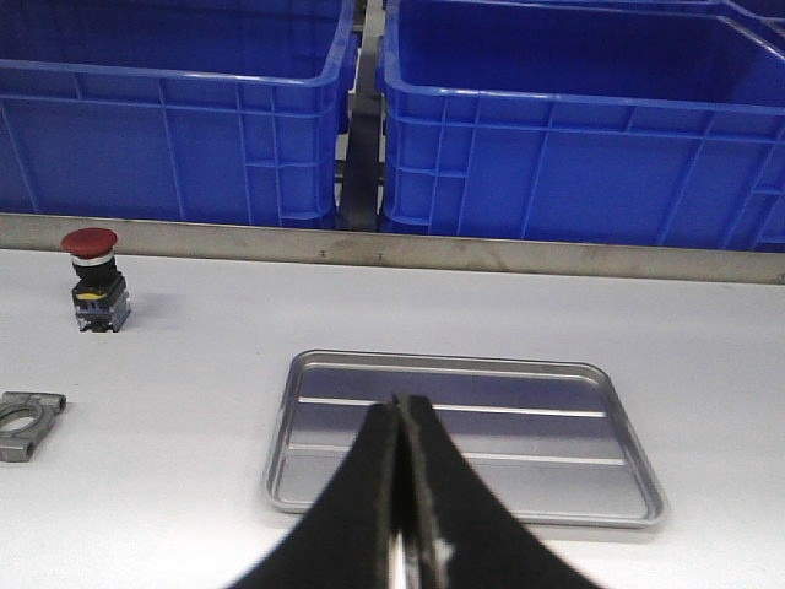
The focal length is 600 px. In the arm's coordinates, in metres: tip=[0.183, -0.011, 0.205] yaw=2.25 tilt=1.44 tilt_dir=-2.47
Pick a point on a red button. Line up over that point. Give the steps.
Red button: pixel (97, 279)
Going straight down, the gripper lands: below the image
Gap right in the image ~ -0.224 m
Gap up in the image ~ 0.318 m
Image right, in the arm's axes = (cos(yaw), sin(yaw)) = (cos(2.25), sin(2.25)) = (-0.628, 0.778)
Image up, in the arm's axes = (-sin(yaw), cos(yaw)) = (-0.778, -0.628)
Move = gap right * image right + gap up * image up = -0.224 * (-0.628, 0.778) + 0.318 * (-0.778, -0.628) = (-0.107, -0.374) m
Target = tip + move = (0.183, -0.011) + (-0.107, -0.374) = (0.076, -0.385) m
Length of the move = sqrt((-0.107)**2 + (-0.374)**2) = 0.389 m
Lined up before the move (within 0.02 m)? 0.389 >= 0.02, so no
